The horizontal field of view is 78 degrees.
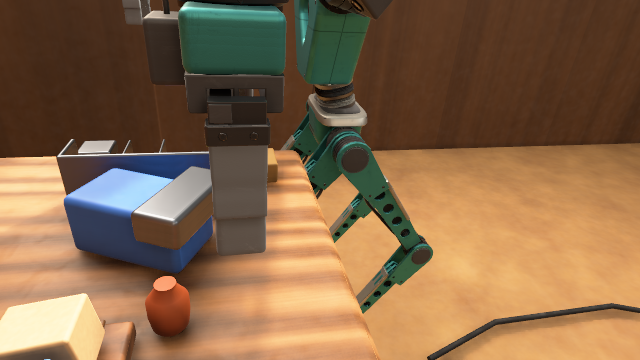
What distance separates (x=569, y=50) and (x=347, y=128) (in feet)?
8.015

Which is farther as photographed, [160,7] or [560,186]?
[560,186]

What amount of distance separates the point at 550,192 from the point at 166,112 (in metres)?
2.284

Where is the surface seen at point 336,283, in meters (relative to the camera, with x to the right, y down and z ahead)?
(0.018, 0.110, 0.420)

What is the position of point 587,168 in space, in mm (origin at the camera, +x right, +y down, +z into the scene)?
(1806, -78, 2669)

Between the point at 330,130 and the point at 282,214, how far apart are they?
0.476 meters

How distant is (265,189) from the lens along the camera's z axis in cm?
21.3

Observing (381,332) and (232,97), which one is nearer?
(232,97)

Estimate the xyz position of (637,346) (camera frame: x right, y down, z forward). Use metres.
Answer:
(1.093, 0.573, 1.361)

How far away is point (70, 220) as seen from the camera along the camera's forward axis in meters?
0.413

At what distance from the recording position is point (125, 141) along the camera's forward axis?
7.536 ft

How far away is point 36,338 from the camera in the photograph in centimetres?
26.0

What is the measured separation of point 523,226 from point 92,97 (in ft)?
7.746

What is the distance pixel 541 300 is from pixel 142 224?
5.256ft

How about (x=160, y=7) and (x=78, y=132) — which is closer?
(x=160, y=7)

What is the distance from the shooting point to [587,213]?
7.013 ft

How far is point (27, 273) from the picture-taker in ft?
1.319

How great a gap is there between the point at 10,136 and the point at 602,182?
3491 mm

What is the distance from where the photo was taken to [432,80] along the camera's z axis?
252.9 centimetres

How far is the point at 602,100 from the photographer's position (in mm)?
2897

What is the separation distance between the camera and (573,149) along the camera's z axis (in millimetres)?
2961

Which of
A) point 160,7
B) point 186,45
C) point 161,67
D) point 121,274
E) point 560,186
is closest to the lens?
point 186,45

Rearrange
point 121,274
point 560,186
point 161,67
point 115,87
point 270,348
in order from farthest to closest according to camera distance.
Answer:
1. point 560,186
2. point 115,87
3. point 121,274
4. point 270,348
5. point 161,67
